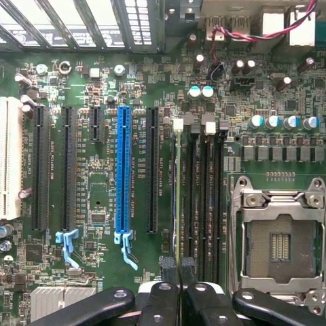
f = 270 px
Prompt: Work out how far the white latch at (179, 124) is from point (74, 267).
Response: Straight line: 12.4 centimeters.

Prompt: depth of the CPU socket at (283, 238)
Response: I'd say 19.8 centimeters.

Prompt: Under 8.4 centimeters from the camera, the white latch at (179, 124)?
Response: No.

